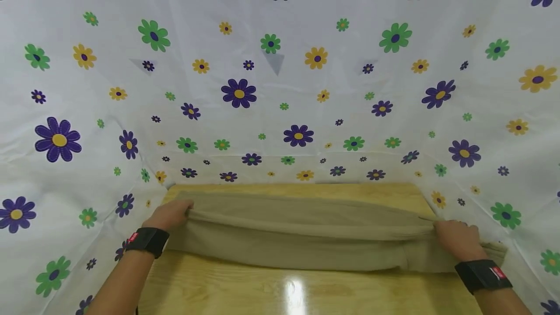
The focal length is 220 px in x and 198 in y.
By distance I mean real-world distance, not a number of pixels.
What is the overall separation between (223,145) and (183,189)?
32.7 centimetres

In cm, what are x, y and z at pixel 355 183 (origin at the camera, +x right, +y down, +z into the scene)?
(27.6, 11.9, 92.4)

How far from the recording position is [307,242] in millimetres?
631

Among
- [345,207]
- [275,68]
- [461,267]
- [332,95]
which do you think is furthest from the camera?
[345,207]

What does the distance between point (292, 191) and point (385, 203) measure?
1.173 feet

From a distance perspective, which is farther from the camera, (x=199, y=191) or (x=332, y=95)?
(x=199, y=191)

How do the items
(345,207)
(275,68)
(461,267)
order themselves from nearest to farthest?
(461,267) < (275,68) < (345,207)

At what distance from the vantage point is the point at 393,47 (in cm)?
56.7

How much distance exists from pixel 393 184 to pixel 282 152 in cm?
48.6

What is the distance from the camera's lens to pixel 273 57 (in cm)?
56.7

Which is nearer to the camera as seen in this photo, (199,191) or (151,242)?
(151,242)

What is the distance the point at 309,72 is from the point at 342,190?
0.534 meters

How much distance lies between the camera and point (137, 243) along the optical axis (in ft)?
1.460

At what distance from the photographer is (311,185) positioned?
0.917 meters

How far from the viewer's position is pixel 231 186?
904mm

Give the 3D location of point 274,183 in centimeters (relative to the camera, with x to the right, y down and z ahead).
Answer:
(-6.0, 12.0, 91.8)

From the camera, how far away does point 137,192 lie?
2.257 feet

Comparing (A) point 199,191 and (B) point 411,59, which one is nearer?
(B) point 411,59

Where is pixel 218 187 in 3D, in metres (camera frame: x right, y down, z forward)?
(-0.285, 0.134, 0.897)

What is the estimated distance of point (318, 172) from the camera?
88.0 cm

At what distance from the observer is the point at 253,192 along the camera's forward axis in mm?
876

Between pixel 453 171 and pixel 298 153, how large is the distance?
0.504 m

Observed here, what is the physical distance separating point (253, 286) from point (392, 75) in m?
0.746
